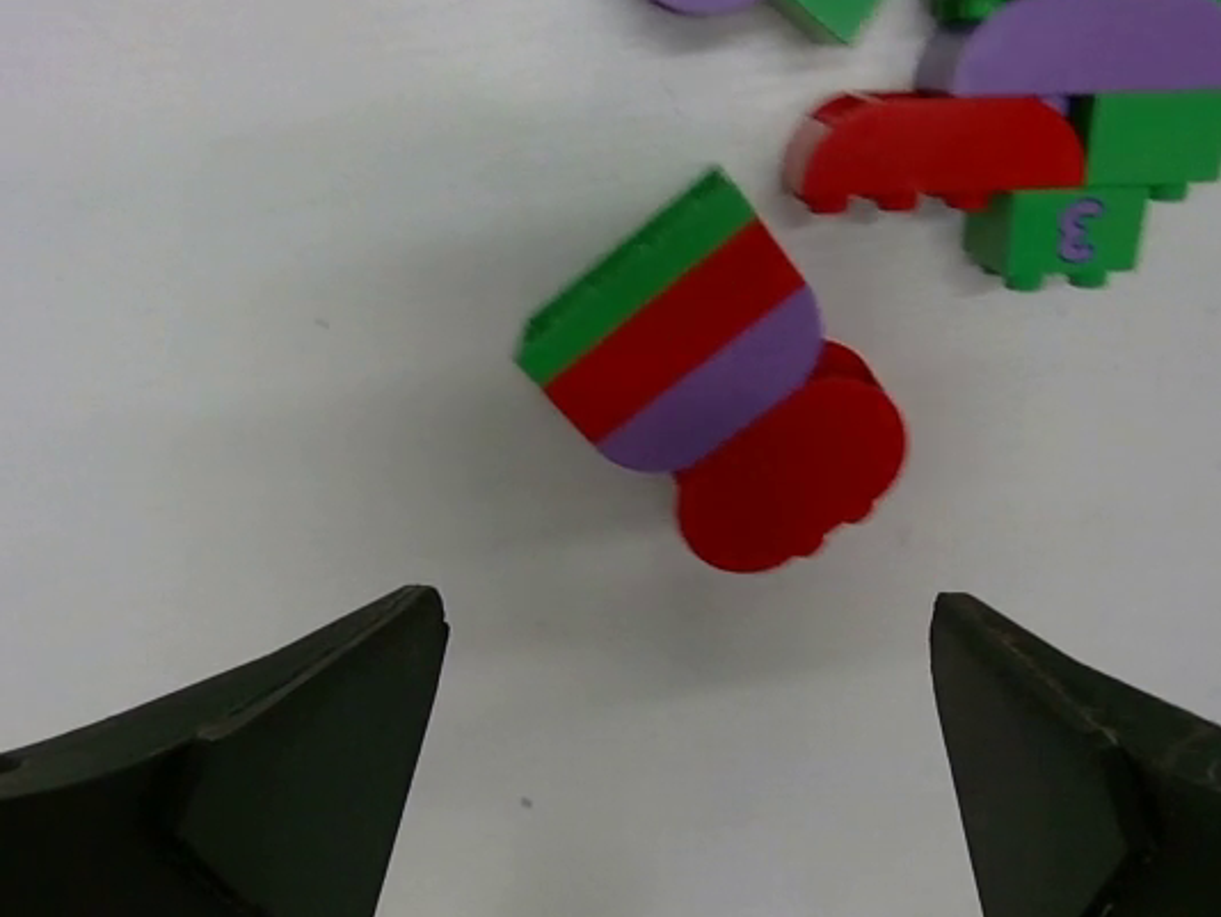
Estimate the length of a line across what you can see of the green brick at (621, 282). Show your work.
Actual span ≈ 6.3 cm
Edge pixels: (519, 365), (739, 189)
Apparent span = √((739 - 519)² + (365 - 189)²) = 282 px
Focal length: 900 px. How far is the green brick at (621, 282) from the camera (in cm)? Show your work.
Depth = focal length · actual span / apparent span = 900 · 6.3 / 282 = 20.1 cm
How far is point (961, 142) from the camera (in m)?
0.192
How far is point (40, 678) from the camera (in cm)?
27.3
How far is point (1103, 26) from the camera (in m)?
0.184
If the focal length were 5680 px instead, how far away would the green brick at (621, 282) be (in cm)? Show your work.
Depth = focal length · actual span / apparent span = 5680 · 6.3 / 282 = 126.9 cm
